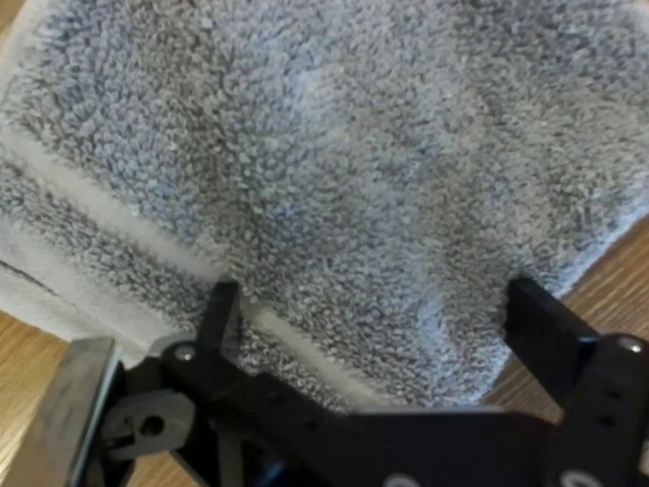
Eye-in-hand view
(1) Which sits further from the lens, the surface at (630, 139) or the surface at (433, 426)?
Solution: The surface at (630, 139)
(2) Check which of the surface at (453, 212) and the surface at (365, 465) is farther from the camera.
Solution: The surface at (453, 212)
(3) Given 11 centimetres, is the surface at (397, 250) nearer the camera than that?
Solution: Nope
(4) the depth at the surface at (159, 227) (cm)? A rough figure will do. Don't use digits.
Solution: Fifteen centimetres
(5) If I'm looking through this camera, how far away is the surface at (529, 80) (cm)? A rough figure will do. Don't use digits.
Solution: Fifteen centimetres
(6) Based on this photo, what's the distance between the surface at (159, 227) and the surface at (529, 80) (cm)? A rough figure will do. Don't use digits.
Solution: Twelve centimetres
(7) Can you measure the surface at (453, 212) to the surface at (433, 426) (cm)? A rough figure will do. Don't use digits.
Solution: Eight centimetres
(8) I'd like to know the distance between the surface at (365, 465) and the surface at (397, 250). Report lengths in cm. A rough figure will do. Don't use digits.
Solution: Ten centimetres
